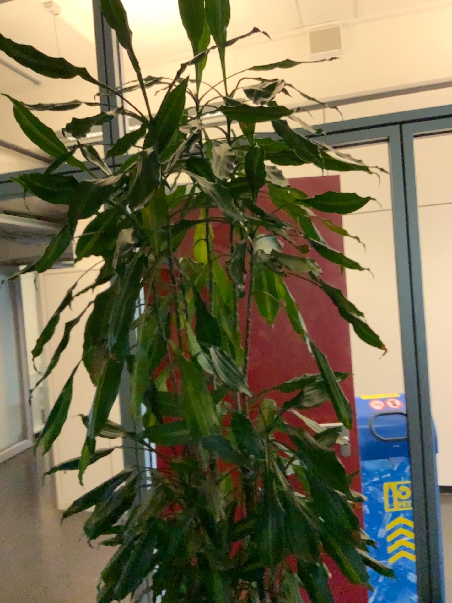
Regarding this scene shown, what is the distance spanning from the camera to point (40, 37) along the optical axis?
11.7ft

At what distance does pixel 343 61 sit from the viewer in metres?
3.81

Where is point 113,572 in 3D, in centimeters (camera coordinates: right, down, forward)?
(-24, 60, 109)

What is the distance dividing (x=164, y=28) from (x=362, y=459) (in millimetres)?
3428

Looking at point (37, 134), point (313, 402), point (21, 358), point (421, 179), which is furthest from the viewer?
point (421, 179)

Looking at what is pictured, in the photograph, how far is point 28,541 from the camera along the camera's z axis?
11.3 ft

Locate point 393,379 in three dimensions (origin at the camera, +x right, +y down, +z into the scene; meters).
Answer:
(1.26, 0.63, 3.79)

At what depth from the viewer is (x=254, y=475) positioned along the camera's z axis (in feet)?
4.05

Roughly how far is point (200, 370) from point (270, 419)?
34cm

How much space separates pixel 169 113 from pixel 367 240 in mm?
3156

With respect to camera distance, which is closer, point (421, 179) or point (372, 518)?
point (372, 518)

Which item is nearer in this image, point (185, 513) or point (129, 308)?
point (129, 308)

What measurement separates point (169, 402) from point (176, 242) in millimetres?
405

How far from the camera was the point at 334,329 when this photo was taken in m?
2.20

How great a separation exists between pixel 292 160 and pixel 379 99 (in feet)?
10.1

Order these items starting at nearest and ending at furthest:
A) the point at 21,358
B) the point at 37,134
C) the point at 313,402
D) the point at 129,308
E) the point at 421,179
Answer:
the point at 129,308 < the point at 37,134 < the point at 313,402 < the point at 21,358 < the point at 421,179

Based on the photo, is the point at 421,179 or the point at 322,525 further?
the point at 421,179

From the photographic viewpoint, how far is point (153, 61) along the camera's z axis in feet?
13.0

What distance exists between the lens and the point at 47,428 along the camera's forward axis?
0.99 meters

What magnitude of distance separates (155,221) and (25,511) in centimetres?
365

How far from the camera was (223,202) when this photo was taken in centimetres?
87

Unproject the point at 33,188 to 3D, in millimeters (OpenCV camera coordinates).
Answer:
(-374, -207, 985)

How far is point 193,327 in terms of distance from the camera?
3.98 ft
